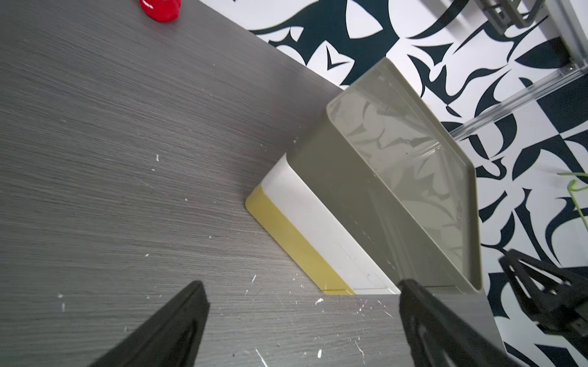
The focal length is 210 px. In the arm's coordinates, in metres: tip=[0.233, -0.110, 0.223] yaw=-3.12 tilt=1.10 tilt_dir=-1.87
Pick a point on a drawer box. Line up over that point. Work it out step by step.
Drawer box: pixel (350, 190)
Where the gripper would land: (210, 301)
Error right in the picture ≈ 0.069 m
Error up in the picture ≈ 0.079 m
Picture right, in the arm's axes = (cos(yaw), sin(yaw)) = (cos(-3.12), sin(-3.12)) = (-1.000, -0.022)
Picture up, in the arm's axes = (-sin(yaw), cos(yaw)) = (0.022, -1.000)
Move = error right * picture right + error up * picture up = 0.069 * (-1.000, -0.022) + 0.079 * (0.022, -1.000) = (-0.067, -0.081) m
Target = tip + move = (0.233, -0.110) + (-0.067, -0.081) = (0.166, -0.191) m
Distance to move = sqrt((-0.067)^2 + (-0.081)^2) = 0.105 m
Lined up before the move (within 0.02 m)? 0.105 >= 0.02, so no
